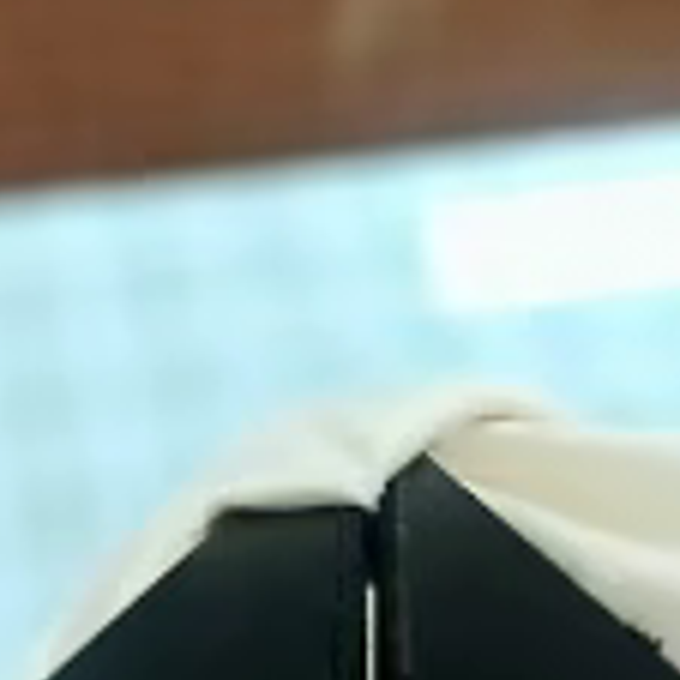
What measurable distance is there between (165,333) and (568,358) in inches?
9.31

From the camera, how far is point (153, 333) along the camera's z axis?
0.839 meters

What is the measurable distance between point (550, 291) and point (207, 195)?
0.222 m

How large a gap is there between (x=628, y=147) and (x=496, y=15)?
0.151 m

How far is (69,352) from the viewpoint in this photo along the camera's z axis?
2.710 feet

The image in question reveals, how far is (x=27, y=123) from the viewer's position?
3.059 feet

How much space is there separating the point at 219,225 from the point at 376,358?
135mm

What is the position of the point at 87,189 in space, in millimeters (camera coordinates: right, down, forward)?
(-157, -94, 902)

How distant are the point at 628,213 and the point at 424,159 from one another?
137mm

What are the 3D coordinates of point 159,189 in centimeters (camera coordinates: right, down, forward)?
(-11.3, -9.5, 90.8)

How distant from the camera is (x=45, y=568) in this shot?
744 millimetres

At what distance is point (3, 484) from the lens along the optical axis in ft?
2.530

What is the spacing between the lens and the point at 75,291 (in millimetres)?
853

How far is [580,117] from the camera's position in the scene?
979 mm

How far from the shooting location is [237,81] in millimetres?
972

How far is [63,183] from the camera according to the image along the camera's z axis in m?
0.903

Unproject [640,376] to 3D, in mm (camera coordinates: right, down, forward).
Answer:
(177, 21, 850)

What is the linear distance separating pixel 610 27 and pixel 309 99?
0.238 meters
